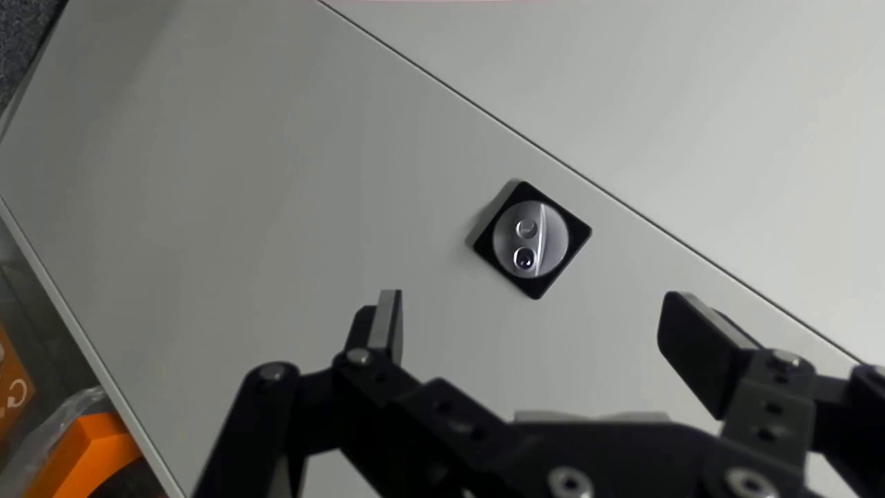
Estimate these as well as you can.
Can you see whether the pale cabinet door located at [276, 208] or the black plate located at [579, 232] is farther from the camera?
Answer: The pale cabinet door.
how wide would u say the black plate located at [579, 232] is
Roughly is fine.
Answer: 10cm.
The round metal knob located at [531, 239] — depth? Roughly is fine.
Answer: 47cm.
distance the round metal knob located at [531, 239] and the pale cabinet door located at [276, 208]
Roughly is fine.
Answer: 34cm.
